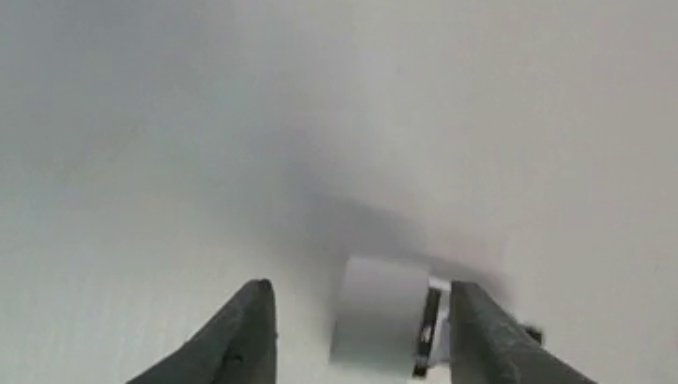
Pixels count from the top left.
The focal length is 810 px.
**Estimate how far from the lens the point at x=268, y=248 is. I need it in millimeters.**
About 205 millimeters

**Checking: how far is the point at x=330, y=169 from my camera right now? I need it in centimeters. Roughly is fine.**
About 21 centimeters

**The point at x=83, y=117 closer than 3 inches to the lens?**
No

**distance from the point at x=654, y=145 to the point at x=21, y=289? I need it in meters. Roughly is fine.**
About 0.20 meters

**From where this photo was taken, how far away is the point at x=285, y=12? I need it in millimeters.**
About 205 millimeters

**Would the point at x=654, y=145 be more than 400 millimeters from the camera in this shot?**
No

